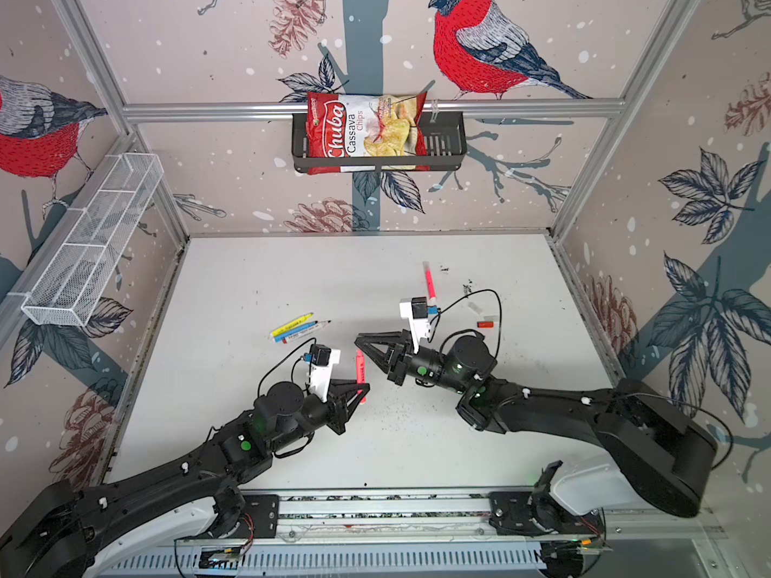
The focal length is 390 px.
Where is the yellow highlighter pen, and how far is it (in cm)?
(296, 321), 102.2 cm
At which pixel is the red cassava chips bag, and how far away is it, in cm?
(340, 125), 89.1 cm
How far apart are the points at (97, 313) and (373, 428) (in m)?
0.666
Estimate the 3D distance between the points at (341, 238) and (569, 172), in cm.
69.0
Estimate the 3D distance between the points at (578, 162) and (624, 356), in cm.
52.4
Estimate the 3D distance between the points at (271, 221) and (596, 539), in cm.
108.2
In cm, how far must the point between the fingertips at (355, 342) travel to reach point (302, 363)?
11.0
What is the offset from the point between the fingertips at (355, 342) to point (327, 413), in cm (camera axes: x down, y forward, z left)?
11.1, -5.3, 5.0
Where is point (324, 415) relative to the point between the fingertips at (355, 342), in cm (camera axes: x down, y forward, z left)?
11.4, -5.5, 5.4
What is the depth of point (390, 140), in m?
0.891
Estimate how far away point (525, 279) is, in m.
1.126
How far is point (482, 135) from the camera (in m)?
1.028
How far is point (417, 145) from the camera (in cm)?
90.2
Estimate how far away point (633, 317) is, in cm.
93.7
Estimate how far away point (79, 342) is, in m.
0.824
